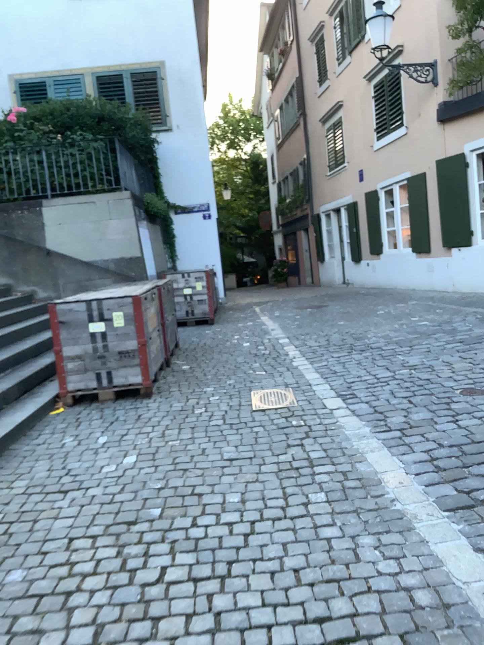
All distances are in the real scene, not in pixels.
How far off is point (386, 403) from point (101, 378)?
2.46 meters

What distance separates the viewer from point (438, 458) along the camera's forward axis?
296 cm

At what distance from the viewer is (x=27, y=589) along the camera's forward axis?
2.19m

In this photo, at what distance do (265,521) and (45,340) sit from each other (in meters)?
3.12

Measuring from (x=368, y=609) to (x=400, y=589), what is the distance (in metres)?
0.17

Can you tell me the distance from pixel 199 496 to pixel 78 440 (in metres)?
1.39

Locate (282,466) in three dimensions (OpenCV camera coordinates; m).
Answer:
(0.24, 0.88, 3.15)

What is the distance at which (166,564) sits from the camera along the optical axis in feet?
7.43

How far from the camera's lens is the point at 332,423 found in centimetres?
377

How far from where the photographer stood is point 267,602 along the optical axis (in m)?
1.98

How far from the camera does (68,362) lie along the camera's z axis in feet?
15.8

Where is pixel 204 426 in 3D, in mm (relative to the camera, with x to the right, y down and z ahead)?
(-268, 807, 3959)

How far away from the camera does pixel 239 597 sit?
2.02 metres

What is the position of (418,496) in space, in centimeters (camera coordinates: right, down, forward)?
(86, 88, 262)

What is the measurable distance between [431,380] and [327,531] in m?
2.32

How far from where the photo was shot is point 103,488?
305 centimetres

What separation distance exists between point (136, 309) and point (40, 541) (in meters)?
2.56

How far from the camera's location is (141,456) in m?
3.48
